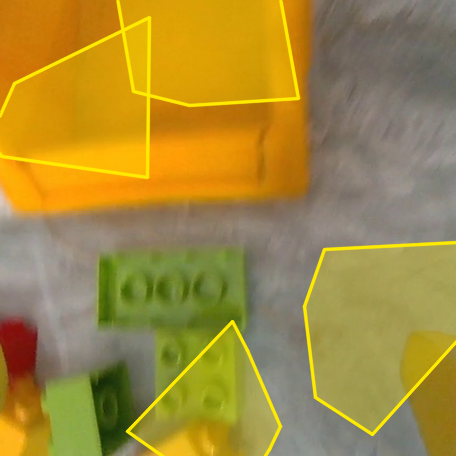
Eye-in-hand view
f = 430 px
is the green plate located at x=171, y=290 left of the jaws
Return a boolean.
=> True
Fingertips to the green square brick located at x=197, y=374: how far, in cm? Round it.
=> Around 7 cm
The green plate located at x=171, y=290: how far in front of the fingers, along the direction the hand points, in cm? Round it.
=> Around 8 cm
